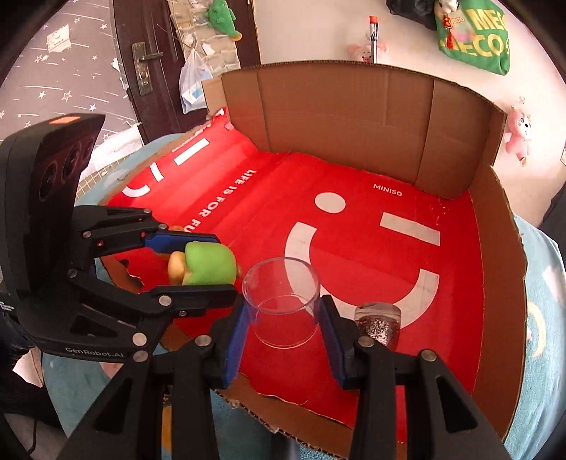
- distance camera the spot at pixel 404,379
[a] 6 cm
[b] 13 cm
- a
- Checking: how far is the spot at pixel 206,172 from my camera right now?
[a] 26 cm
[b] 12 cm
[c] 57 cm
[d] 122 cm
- a
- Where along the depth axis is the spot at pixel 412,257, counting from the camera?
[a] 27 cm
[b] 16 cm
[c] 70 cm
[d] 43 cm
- b
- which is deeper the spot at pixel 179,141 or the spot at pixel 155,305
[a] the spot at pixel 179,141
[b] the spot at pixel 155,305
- a
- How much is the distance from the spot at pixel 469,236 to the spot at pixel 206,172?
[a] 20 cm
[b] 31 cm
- b
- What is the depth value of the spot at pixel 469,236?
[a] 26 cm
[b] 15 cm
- b
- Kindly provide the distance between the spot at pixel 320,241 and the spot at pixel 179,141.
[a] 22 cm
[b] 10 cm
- a
